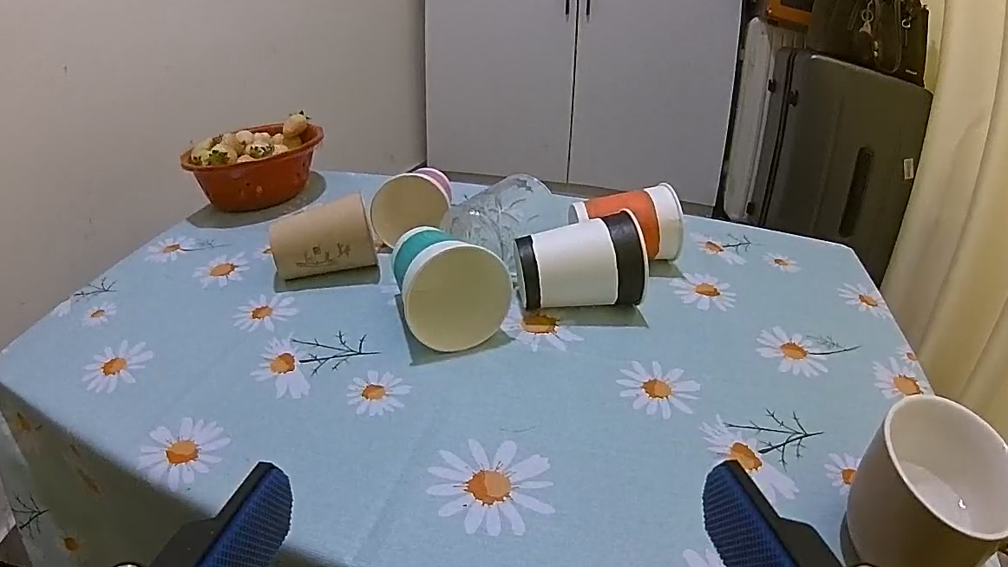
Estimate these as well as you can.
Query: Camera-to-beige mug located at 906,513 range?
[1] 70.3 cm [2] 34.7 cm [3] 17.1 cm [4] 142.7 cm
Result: 3
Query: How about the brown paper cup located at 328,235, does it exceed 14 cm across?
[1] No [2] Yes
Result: 1
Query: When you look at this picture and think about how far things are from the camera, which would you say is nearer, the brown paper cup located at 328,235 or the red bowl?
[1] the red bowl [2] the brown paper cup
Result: 2
